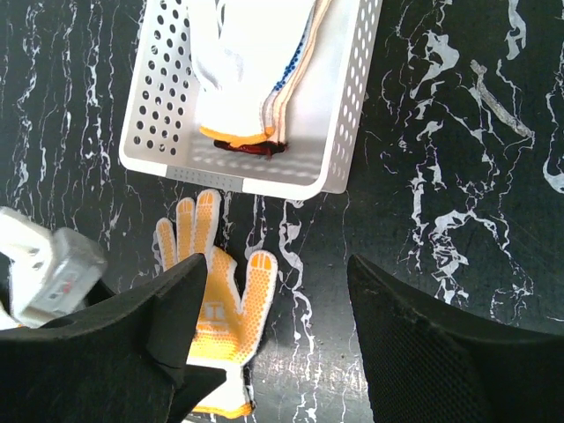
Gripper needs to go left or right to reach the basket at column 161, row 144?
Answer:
Hmm, left.
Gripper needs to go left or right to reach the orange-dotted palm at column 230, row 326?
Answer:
Hmm, left.
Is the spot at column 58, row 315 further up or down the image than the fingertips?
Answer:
In the image, the spot at column 58, row 315 appears further down.
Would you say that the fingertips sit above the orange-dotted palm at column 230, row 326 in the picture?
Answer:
Yes.
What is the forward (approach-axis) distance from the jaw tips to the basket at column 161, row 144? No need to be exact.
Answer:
The basket at column 161, row 144: 0.21 m.
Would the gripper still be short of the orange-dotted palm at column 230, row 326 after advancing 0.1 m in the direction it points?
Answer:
no
